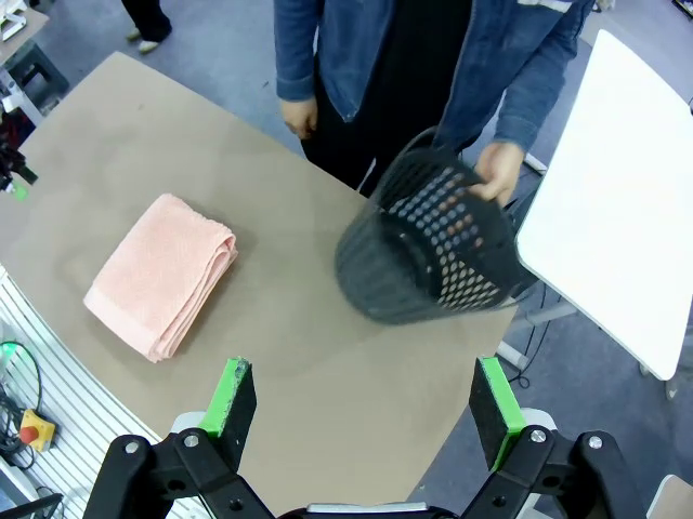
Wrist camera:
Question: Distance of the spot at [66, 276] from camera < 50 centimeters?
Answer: No.

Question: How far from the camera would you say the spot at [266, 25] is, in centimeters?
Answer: About 201.7 centimeters.

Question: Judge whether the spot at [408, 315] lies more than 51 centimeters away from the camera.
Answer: Yes.

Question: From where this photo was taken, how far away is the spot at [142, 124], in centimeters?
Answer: About 77.0 centimeters.

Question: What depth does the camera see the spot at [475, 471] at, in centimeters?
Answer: About 149.7 centimeters.

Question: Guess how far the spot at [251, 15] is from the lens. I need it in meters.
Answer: About 2.038 meters.

